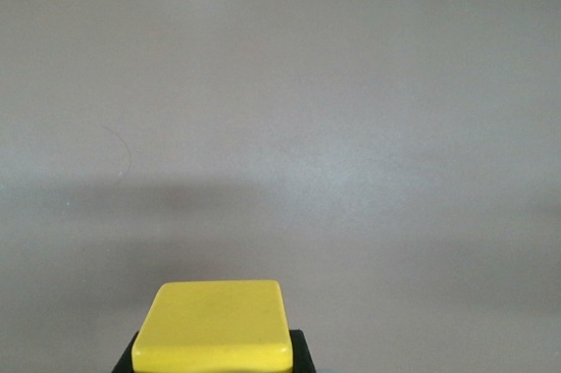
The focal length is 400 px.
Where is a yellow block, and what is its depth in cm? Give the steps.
Position in the image: (212, 351)
Endpoints: (133, 364), (291, 364)
Span in pixels = 291 - 133 = 158 px
Physical span ≈ 4.8 cm
Depth = focal length × physical span / span in pixels = 400 × 4.8 / 158 = 12.2 cm
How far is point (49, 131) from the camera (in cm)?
37.4
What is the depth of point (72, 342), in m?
0.38
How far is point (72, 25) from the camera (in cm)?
36.9
